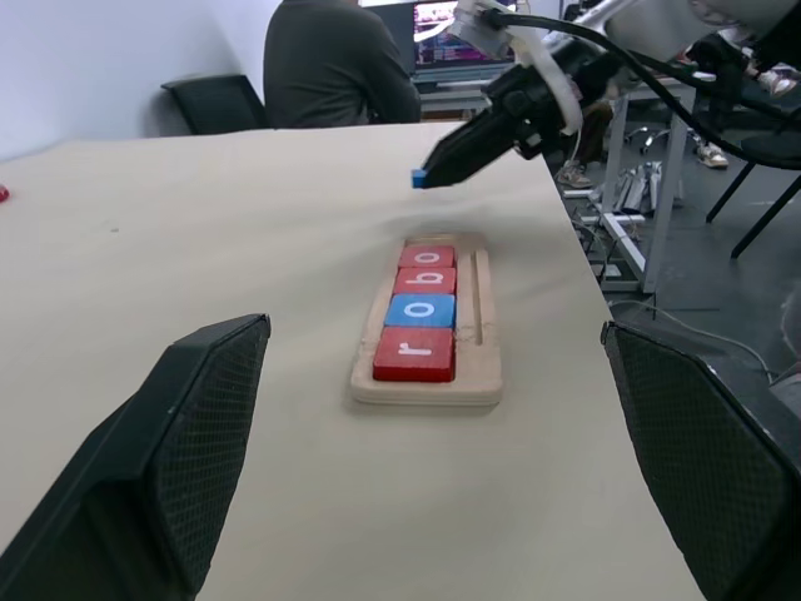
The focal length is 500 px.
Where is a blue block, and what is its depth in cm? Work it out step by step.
Location: (409, 309)
Edges: (388, 311), (454, 311)
Span in pixels = 454 − 388 = 66 px
Actual span ≈ 3.1 cm
Distance from the camera = focal length × actual span ÷ span in pixels = 500 × 3.1 ÷ 66 = 23.5 cm
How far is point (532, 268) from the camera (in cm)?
28.5
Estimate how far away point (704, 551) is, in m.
0.069
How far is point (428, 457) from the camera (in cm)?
16.8
